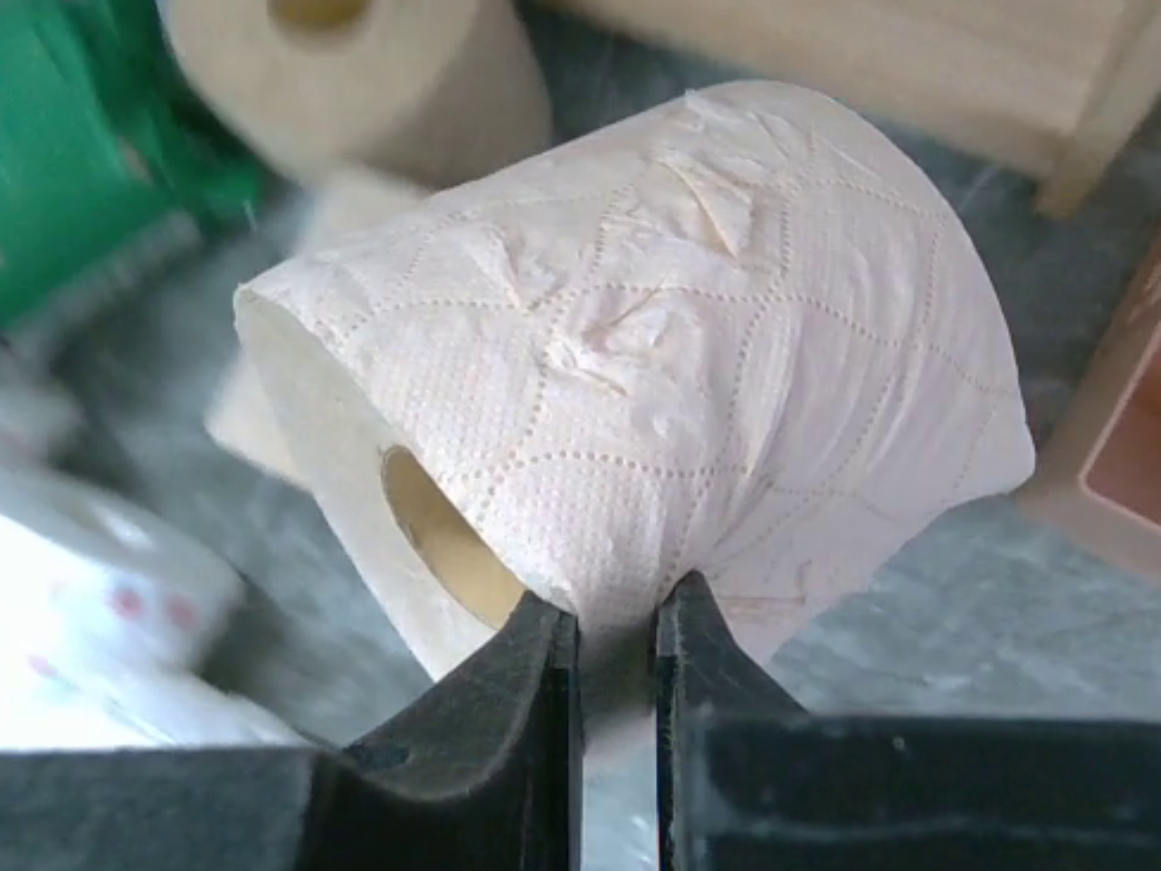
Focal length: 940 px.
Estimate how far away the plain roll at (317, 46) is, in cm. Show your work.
Actual span ≈ 12.4 cm
Endpoints: (172, 46), (529, 46)
Span in the image = 529 - 172 = 357 px
Distance = focal length * actual span / span in the image = 940 * 12.4 / 357 = 32.6 cm
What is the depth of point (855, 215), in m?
0.155
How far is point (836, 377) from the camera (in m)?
0.147
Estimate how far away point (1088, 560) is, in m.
0.366
